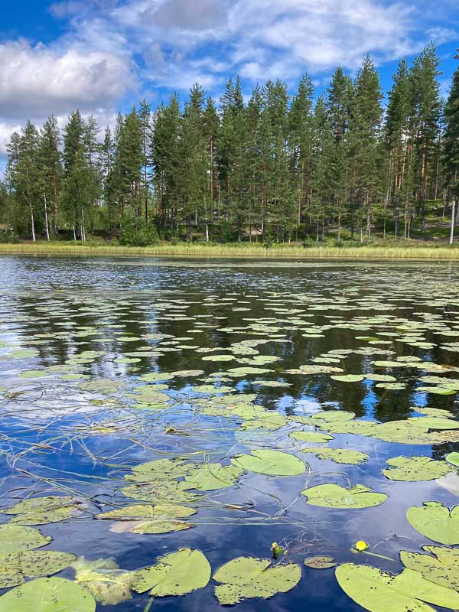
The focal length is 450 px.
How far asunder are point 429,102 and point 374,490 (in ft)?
178

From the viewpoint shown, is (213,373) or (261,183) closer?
(213,373)

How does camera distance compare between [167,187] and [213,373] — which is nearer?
[213,373]

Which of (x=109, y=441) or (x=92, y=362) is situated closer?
(x=109, y=441)

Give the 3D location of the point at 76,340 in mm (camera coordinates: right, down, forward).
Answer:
(-2019, 450, 5930)

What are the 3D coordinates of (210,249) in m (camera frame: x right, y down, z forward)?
(-1.63, -4.89, 39.00)

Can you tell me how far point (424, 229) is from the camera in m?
44.2

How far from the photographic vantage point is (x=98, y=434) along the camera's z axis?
287 centimetres

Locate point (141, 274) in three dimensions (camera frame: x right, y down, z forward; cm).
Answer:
(-351, -126, 1778)

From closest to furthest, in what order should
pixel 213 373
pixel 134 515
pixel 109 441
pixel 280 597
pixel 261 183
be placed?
pixel 280 597 → pixel 134 515 → pixel 109 441 → pixel 213 373 → pixel 261 183

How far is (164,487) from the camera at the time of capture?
2.16 meters

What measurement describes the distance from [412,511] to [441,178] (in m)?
62.7

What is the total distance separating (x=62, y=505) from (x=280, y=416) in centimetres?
160

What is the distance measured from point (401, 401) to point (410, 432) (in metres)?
0.73

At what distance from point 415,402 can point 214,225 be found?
47781 millimetres

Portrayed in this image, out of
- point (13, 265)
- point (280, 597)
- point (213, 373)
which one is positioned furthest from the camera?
point (13, 265)

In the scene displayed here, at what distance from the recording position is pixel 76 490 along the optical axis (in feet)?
7.07

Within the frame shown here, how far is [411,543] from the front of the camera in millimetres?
1782

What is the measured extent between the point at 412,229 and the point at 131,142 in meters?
30.3

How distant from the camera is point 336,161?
44.5m

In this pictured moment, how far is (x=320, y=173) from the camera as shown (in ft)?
154

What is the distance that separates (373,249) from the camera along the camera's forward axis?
3353 centimetres

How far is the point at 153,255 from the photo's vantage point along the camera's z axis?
35.9 metres
